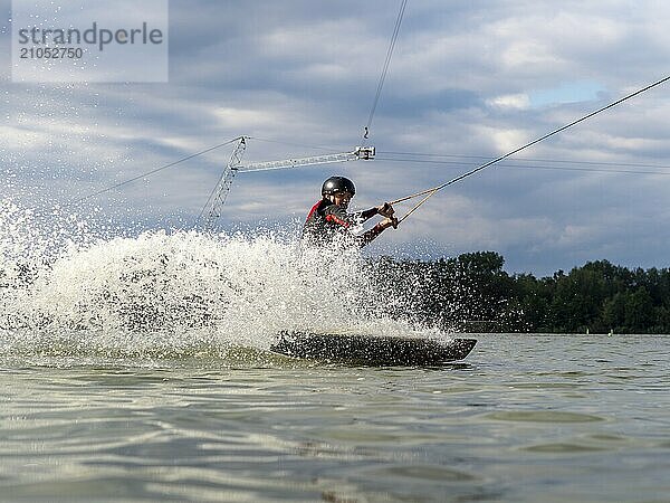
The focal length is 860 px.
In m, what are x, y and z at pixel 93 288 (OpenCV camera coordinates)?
(-3.76, 0.58, 13.40)

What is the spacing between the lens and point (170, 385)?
787cm

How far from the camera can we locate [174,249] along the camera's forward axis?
13578 millimetres

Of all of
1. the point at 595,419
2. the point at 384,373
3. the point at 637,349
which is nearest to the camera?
the point at 595,419

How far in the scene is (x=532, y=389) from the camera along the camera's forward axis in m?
8.06

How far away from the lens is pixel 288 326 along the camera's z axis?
39.5 feet

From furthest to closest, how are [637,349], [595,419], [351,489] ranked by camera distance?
[637,349], [595,419], [351,489]

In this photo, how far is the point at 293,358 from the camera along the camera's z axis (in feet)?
37.7

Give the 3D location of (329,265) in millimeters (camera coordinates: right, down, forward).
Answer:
(-74, 205, 12625)

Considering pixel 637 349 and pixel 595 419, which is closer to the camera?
pixel 595 419

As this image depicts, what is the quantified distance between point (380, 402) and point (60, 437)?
263 cm

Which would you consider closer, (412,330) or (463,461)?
(463,461)

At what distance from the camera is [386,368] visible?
1072cm

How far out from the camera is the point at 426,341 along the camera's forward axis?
11289 millimetres

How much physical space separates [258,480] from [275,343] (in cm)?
787

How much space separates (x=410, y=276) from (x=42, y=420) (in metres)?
9.46

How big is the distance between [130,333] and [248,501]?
10.0 metres

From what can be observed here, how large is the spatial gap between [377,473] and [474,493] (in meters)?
0.52

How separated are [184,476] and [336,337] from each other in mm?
7288

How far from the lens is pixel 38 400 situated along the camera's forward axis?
6516 mm

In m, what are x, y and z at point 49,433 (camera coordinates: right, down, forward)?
(-1.66, 1.06, 5.02)

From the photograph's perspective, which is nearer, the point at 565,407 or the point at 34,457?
the point at 34,457

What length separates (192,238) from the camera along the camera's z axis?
44.8ft
